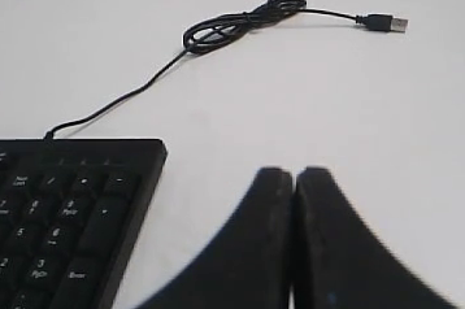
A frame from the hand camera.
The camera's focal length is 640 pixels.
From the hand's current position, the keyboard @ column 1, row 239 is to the left.
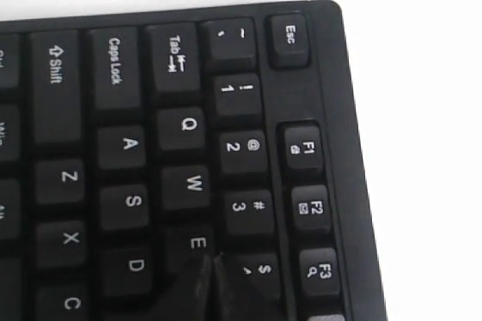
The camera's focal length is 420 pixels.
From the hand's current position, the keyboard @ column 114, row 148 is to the left.
